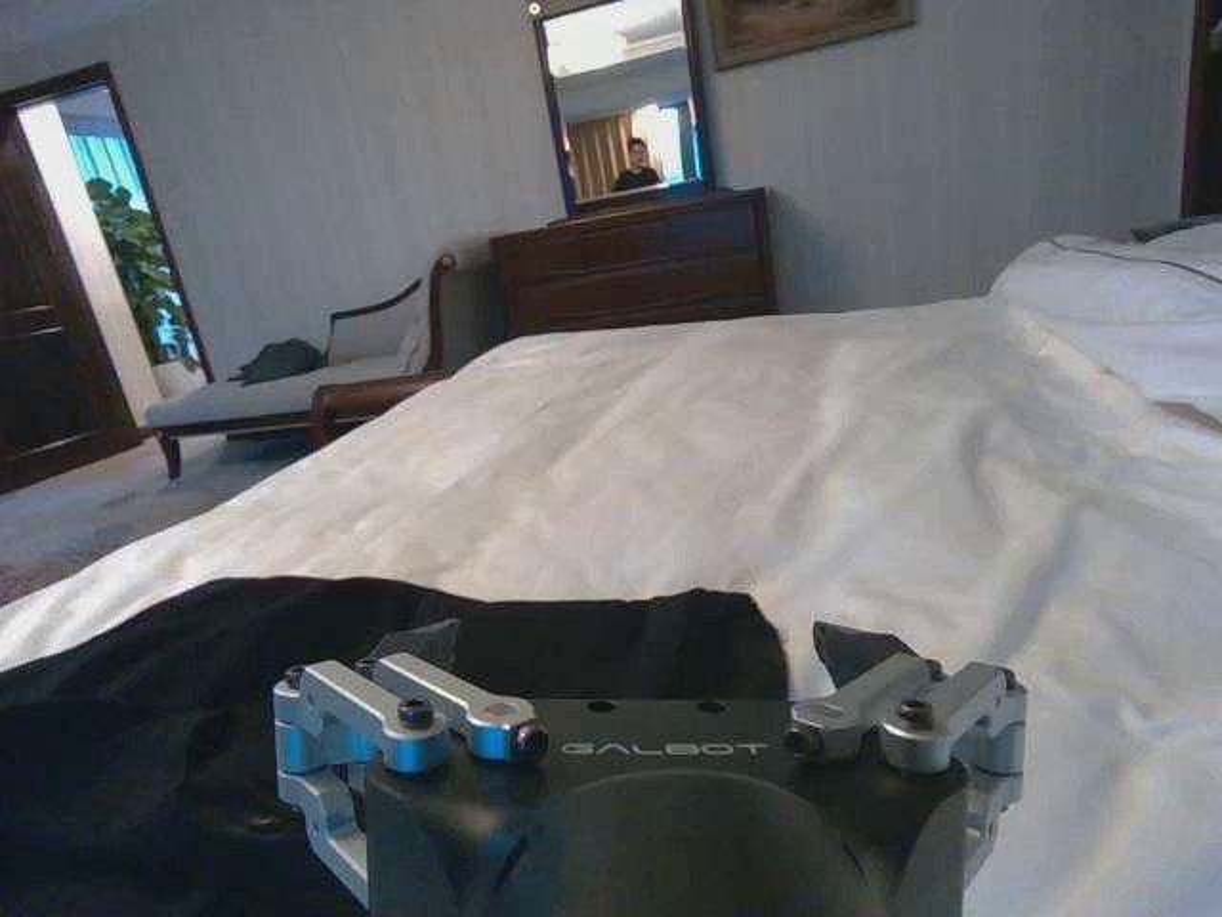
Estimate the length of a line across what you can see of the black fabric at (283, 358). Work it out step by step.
Real size ~ 41.9 cm
Edges: (239, 369), (317, 351)
Size in the image = sqrt((317 - 239)**2 + (369 - 351)**2) = 80 px
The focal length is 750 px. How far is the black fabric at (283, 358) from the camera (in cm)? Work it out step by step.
Distance = focal length * real size / size in the image = 750 * 41.9 / 80 = 392.8 cm
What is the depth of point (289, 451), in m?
3.84
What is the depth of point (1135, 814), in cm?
29.0
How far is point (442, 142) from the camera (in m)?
3.60
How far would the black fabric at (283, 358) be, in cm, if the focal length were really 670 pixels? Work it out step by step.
Distance = focal length * real size / size in the image = 670 * 41.9 / 80 = 350.9 cm
